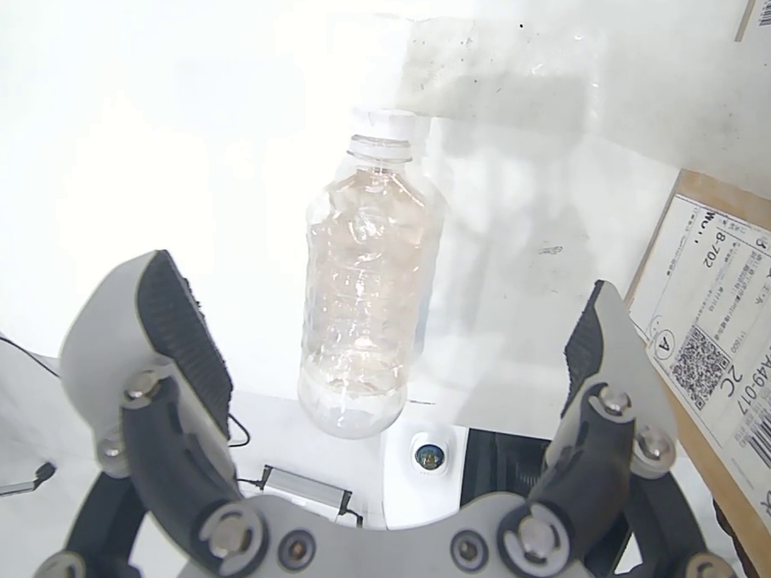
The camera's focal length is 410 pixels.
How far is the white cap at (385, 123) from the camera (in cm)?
18.2
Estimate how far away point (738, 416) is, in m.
0.14
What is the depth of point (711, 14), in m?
0.18
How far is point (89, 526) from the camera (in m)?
0.07
